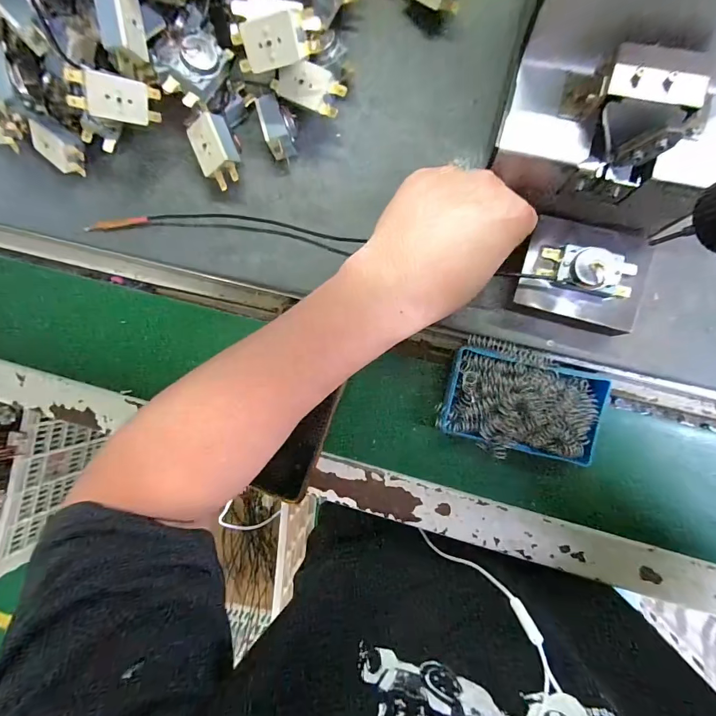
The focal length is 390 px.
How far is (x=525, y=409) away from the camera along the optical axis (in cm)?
28.4

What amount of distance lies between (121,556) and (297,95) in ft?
1.044

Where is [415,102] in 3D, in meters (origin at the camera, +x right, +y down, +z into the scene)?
(0.047, -0.207, 0.314)

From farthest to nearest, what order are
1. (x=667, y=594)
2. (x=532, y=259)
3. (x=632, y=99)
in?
(x=667, y=594)
(x=532, y=259)
(x=632, y=99)

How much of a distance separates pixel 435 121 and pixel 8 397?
18.63 inches

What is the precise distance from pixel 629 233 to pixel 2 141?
512 millimetres

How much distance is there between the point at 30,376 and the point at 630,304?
529mm

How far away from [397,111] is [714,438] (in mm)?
372

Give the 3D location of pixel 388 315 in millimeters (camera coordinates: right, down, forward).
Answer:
(16, -23, 206)

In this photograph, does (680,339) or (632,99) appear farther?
(680,339)

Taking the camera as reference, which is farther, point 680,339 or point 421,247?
point 680,339

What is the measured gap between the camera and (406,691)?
8.21 inches

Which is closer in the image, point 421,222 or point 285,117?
point 421,222

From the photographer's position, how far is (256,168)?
1.077 feet

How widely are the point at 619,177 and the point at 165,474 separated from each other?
0.305 meters

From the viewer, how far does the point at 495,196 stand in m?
0.210

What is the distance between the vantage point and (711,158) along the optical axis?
0.206 meters

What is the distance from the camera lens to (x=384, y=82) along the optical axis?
0.317 meters

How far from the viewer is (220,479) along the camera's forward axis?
0.779ft

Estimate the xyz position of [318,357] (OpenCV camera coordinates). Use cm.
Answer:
(-2.2, 0.0, 21.6)

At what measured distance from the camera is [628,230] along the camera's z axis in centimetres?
26.2

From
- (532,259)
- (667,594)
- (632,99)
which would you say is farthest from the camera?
(667,594)

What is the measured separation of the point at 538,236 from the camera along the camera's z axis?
0.890ft
